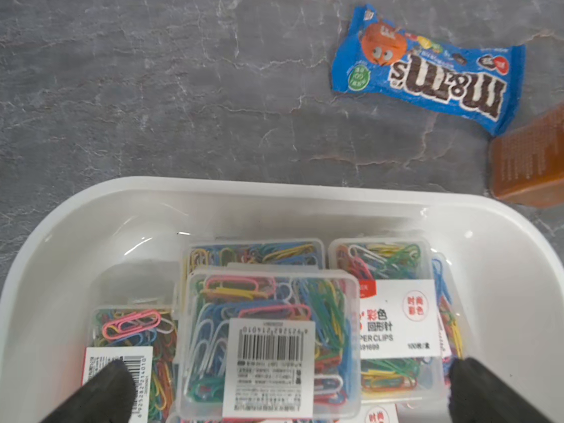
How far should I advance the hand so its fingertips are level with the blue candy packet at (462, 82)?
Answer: 0.167 m
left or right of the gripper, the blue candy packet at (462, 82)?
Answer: Right
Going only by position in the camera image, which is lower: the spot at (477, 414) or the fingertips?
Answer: The spot at (477, 414)
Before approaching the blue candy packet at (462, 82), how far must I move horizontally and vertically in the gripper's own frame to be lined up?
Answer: Right: 0.115 m and up: 0.043 m
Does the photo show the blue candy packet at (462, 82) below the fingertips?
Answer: No
